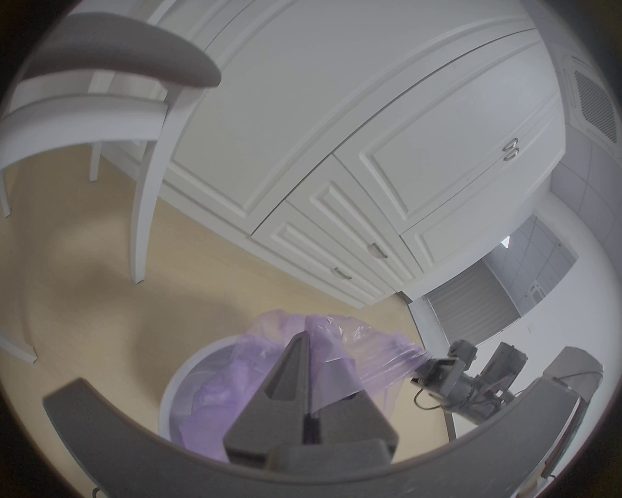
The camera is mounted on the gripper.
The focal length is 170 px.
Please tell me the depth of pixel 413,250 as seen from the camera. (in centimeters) Depth: 65.4 centimeters.
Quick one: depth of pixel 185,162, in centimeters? I'd estimate 36.0 centimeters.
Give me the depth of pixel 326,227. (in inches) That's 21.6 inches.
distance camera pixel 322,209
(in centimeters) Looks like 50.0 centimeters.
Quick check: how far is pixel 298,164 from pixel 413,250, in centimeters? That's roughly 57.8 centimeters.
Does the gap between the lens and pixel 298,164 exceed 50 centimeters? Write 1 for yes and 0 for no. 0
